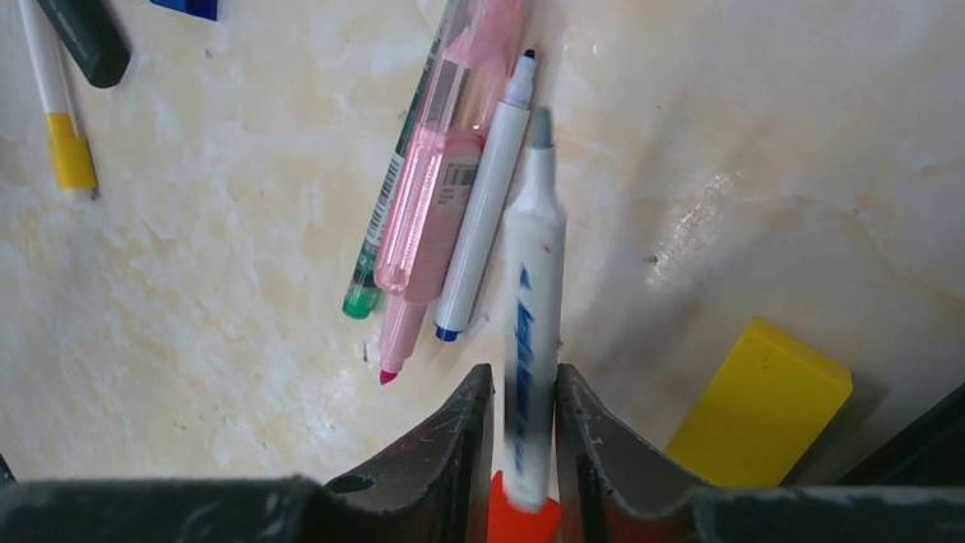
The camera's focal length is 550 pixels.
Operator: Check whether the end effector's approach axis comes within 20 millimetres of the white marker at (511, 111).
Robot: No.
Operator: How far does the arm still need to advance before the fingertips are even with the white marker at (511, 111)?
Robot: About 46 millimetres.
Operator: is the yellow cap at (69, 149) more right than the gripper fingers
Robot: No.
